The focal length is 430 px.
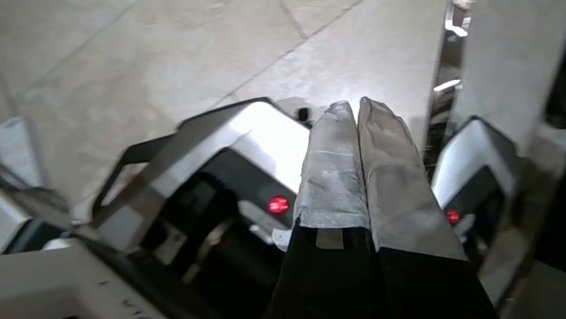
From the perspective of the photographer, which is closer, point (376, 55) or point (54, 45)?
point (376, 55)

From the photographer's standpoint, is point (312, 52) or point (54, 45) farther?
point (54, 45)

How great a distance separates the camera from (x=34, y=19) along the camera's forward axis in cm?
122.1

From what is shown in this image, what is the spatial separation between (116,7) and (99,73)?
17.6cm

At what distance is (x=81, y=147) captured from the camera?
3.760ft

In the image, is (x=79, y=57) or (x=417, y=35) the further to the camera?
(x=79, y=57)

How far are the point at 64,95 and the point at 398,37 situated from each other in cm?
86.4

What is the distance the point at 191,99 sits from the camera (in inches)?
40.85

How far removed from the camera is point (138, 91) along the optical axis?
1091 millimetres

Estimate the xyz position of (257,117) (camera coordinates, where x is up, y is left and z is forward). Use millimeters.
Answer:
(67, 39, 689)

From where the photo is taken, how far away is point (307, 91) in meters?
0.937

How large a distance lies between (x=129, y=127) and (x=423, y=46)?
71.9 cm

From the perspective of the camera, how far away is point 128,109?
110.0 centimetres

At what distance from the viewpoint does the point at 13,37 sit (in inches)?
48.92

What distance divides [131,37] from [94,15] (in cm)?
13.6

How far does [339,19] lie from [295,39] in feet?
0.344

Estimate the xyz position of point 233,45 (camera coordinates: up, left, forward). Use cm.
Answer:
(26.4, 11.3, 100.4)

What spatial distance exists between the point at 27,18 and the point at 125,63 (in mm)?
361

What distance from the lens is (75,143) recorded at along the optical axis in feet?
3.781

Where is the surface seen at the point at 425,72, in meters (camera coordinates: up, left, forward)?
(0.177, -0.289, 0.852)

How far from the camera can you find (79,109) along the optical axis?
1153mm
